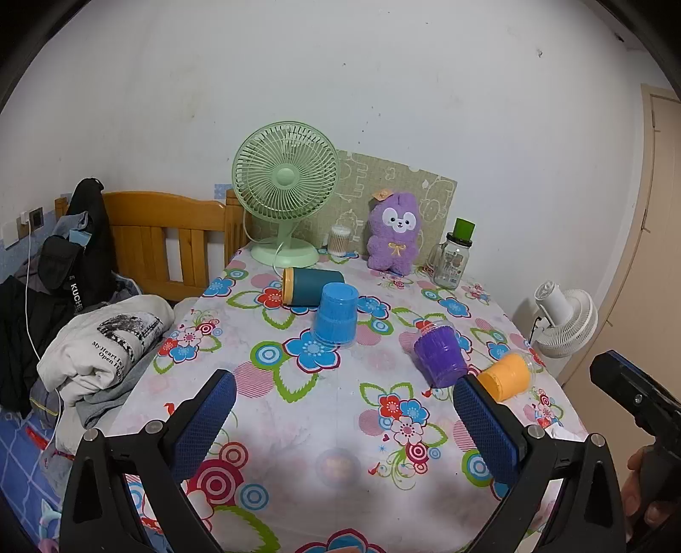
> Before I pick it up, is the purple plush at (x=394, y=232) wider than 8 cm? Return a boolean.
true
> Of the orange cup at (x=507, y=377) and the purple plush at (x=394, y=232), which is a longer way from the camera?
the purple plush
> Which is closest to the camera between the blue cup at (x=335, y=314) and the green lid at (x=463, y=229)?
the blue cup
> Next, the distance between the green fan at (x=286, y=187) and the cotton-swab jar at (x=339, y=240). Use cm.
26.0 cm
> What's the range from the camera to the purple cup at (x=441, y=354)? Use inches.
13.5 in
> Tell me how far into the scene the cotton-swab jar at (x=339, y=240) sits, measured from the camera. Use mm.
702 mm
